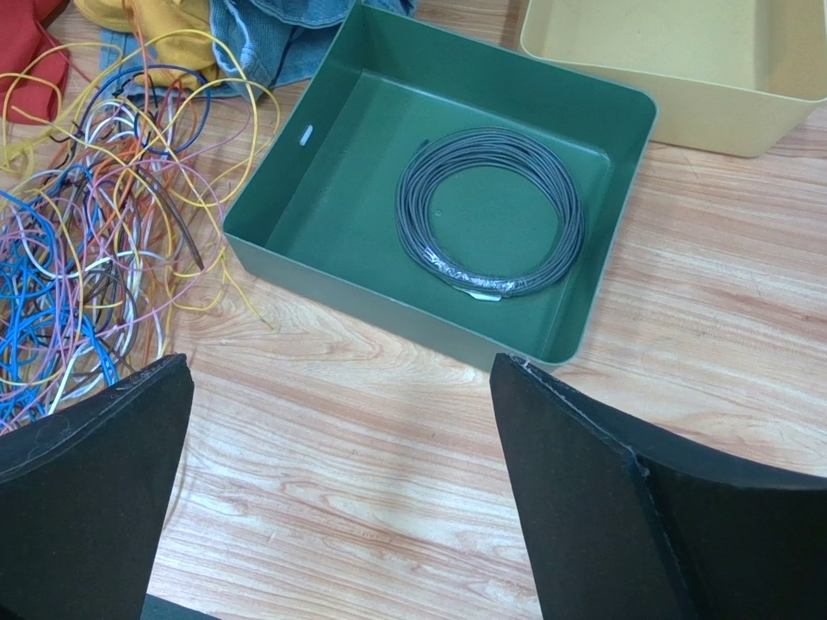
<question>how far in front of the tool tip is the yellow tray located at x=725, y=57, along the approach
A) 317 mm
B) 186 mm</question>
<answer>A</answer>
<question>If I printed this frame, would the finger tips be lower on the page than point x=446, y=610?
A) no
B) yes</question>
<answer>A</answer>
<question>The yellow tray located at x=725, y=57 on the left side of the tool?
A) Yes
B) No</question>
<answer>B</answer>
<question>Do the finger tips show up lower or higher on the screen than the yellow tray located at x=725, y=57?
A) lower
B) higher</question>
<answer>A</answer>
